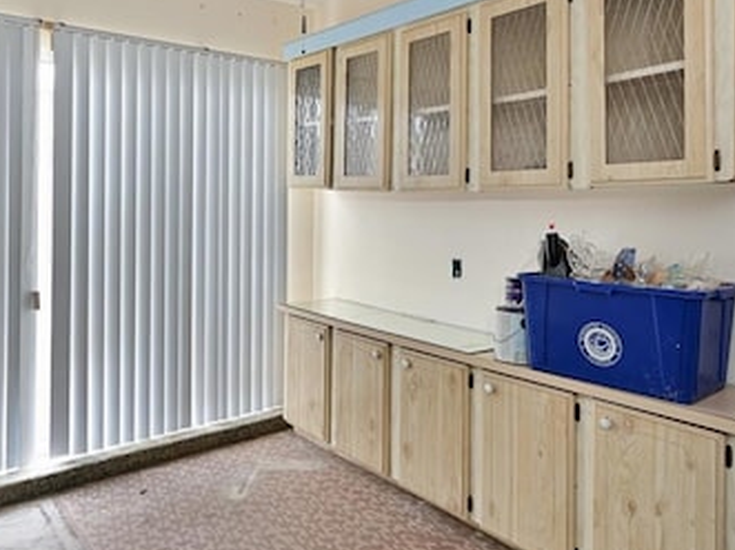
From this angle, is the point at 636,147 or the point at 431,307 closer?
the point at 636,147

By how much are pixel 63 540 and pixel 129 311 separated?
1121 millimetres

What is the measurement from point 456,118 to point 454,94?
0.36ft

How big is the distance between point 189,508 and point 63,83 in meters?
2.16

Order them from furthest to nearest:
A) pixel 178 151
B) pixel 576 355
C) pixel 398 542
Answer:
pixel 178 151, pixel 398 542, pixel 576 355

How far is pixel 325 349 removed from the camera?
10.8 ft

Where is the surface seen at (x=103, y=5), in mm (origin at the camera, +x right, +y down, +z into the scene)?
(-1398, -1425, 2979)

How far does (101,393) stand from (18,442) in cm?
43

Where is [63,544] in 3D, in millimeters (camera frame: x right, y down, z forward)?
(-1294, 1131, 2517)

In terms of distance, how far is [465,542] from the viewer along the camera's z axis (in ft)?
8.74

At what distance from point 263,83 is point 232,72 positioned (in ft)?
0.74

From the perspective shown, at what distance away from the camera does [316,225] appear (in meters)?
3.99

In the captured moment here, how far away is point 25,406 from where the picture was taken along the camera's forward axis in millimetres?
2878

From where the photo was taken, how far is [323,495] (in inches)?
119

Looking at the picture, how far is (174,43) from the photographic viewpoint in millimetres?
3220

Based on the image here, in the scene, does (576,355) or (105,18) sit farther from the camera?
(105,18)

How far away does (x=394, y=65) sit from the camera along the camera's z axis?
291cm

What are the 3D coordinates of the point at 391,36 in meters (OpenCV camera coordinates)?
(0.11, -1.19, 2.91)

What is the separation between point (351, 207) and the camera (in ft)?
12.4

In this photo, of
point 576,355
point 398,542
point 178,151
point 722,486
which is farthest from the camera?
point 178,151

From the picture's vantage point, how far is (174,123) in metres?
3.21

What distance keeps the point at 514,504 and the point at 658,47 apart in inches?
68.1

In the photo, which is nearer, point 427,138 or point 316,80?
point 427,138
